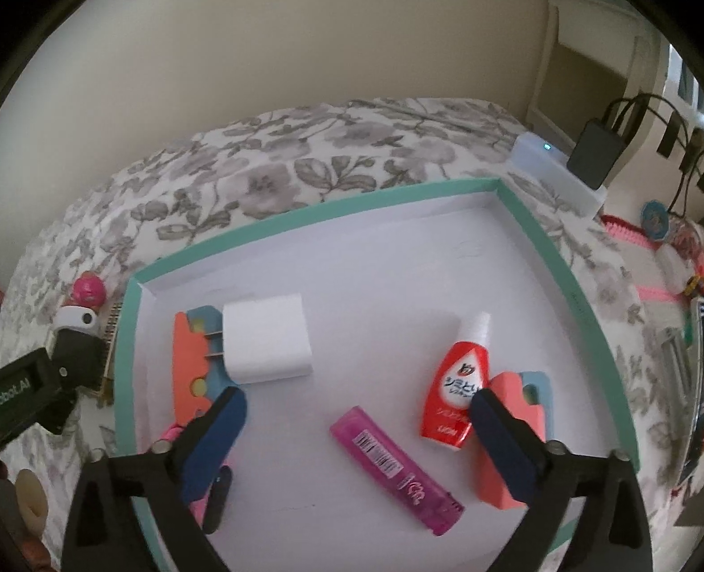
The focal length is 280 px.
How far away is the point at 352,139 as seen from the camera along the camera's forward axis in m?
0.266

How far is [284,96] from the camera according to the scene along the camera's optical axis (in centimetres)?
35.2

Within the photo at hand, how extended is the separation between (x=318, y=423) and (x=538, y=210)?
247mm

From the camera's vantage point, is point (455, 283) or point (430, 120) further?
point (430, 120)

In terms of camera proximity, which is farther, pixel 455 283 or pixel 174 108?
pixel 174 108

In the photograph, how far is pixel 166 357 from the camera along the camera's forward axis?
15.2cm

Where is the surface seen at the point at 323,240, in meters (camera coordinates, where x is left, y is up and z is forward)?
(0.019, 0.031, 0.187)

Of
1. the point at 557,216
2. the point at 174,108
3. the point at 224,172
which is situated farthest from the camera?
the point at 174,108

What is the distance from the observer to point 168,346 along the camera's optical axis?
0.156m

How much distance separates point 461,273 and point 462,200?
63mm

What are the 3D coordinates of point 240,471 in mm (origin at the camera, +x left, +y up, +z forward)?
(61, -98, 114)

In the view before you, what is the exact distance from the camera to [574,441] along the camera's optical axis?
10.3 cm

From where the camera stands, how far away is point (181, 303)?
0.173 m

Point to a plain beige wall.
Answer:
(261, 53)

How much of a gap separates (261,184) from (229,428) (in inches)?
8.28

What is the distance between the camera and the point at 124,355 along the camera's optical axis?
13.0 cm

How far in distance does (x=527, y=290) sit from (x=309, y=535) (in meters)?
0.198

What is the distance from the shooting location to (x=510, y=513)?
0.089m
